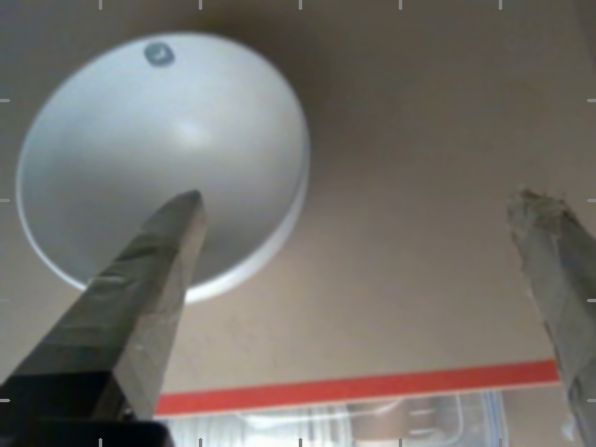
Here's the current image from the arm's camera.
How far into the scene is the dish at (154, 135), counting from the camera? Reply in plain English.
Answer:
The dish at (154, 135) has a depth from the camera of 22.1 cm.
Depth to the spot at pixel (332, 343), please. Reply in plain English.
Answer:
From the viewpoint of this photo, the spot at pixel (332, 343) is 20.5 cm away.
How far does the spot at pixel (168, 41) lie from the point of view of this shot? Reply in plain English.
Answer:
The spot at pixel (168, 41) sits 20.1 cm from the camera.
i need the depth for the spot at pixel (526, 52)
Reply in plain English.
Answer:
In camera coordinates, the spot at pixel (526, 52) has a depth of 24.3 cm.
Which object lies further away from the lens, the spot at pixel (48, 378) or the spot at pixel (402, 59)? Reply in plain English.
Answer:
Of the pair the spot at pixel (48, 378) and the spot at pixel (402, 59), the one farther out is the spot at pixel (402, 59).
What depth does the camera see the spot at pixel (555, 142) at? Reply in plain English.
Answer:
The spot at pixel (555, 142) lies at roughly 22.3 cm from the camera.
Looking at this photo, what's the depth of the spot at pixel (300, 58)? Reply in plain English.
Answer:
The scene depth at the spot at pixel (300, 58) is 25.8 cm.
